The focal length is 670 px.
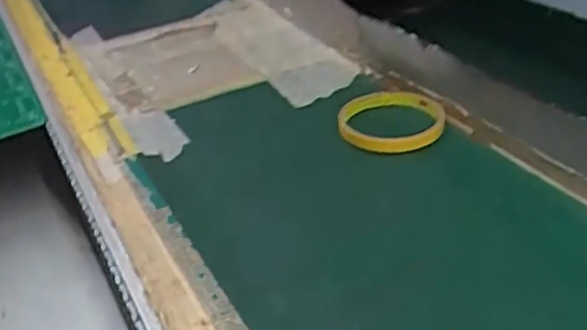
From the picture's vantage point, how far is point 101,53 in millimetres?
782

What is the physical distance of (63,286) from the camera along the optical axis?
624 millimetres

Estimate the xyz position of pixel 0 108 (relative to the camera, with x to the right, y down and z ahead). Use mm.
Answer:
(-305, -59, 702)

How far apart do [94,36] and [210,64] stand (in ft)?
0.663

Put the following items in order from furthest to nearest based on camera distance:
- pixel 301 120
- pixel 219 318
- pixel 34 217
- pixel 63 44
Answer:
pixel 63 44 → pixel 34 217 → pixel 301 120 → pixel 219 318

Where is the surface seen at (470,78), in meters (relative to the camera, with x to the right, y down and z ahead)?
(0.132, -0.065, 0.499)

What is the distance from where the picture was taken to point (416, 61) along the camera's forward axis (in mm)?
558

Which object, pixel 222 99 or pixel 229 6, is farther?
pixel 229 6

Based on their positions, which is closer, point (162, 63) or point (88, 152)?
point (88, 152)

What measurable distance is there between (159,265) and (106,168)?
0.488 ft

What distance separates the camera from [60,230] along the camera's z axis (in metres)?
0.700

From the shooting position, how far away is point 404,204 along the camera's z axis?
2.057 ft

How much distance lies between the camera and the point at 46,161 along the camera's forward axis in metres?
0.753

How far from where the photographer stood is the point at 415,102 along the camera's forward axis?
1.844 feet

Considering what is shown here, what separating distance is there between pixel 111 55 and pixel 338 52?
28.5 centimetres

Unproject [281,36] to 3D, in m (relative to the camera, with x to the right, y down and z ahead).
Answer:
(-0.014, -0.147, 0.766)

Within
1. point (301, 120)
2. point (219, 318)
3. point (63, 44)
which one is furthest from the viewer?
point (63, 44)

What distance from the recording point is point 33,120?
0.648 m

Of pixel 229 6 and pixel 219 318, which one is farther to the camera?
pixel 229 6

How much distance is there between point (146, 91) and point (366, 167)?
0.233m

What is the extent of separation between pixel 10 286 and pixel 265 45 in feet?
1.185

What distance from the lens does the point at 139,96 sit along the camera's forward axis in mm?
667

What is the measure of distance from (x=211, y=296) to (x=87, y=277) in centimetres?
27.7
